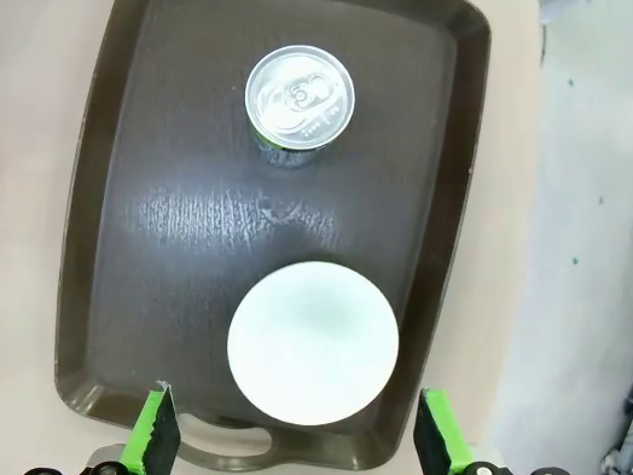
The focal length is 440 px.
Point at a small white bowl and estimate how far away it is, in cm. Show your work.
Location: (313, 331)
Opposite edges: (252, 403), (373, 283)
Size in the image = sqrt((373 - 252)**2 + (403 - 283)**2) = 170 px
Actual size ~ 11.4 cm
Depth = focal length * actual size / size in the image = 440 * 11.4 / 170 = 29.5 cm
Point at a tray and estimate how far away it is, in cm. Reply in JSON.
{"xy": [181, 219], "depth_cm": 32.3}
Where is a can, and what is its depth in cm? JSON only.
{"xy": [300, 90], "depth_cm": 19.5}
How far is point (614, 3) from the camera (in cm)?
107.2
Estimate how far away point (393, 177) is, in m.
0.320
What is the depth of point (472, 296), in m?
0.338
